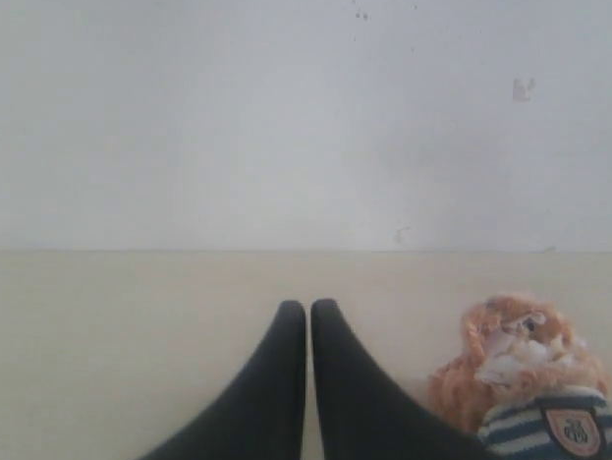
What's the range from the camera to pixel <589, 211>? About 68.7 centimeters
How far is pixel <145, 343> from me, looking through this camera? About 51.2 centimeters
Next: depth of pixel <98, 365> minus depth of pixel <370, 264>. About -20.1 centimeters
